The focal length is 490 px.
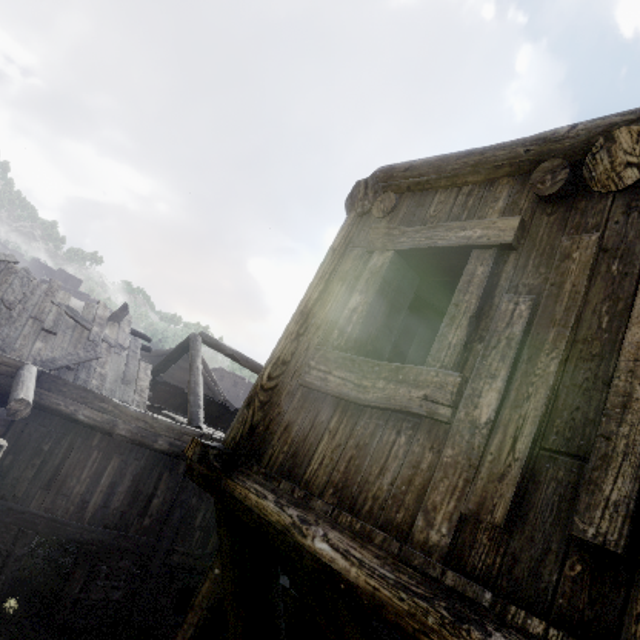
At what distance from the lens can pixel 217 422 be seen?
22.7 meters

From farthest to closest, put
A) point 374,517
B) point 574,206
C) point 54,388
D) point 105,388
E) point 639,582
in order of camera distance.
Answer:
1. point 105,388
2. point 54,388
3. point 574,206
4. point 374,517
5. point 639,582

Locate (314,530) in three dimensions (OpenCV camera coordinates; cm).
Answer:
(-2, 119, 285)

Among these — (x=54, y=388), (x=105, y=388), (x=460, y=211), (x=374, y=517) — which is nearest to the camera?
(x=374, y=517)

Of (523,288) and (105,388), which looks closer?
(523,288)

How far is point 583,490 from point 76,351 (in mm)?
14078

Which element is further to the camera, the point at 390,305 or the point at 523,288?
the point at 390,305

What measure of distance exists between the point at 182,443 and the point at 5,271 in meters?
7.35

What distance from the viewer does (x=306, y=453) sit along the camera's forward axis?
3358 millimetres

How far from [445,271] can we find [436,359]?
1.04 meters

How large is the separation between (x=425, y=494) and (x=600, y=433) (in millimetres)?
907

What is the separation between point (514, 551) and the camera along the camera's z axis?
7.11ft

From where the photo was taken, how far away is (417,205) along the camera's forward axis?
401 cm

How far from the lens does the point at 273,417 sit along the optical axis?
3.80 metres

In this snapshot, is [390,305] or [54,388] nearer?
[390,305]

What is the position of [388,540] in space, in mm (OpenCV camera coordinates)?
(351, 1104, 2490)

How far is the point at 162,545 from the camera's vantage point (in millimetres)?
13212

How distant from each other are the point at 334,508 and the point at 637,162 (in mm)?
2636

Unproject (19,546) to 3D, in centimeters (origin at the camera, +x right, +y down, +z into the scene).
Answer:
(-673, 510, 1159)

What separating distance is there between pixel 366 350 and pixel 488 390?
1.20 meters

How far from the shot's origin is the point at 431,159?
4.08 metres

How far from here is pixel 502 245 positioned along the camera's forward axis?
3081mm

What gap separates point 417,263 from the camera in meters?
3.87
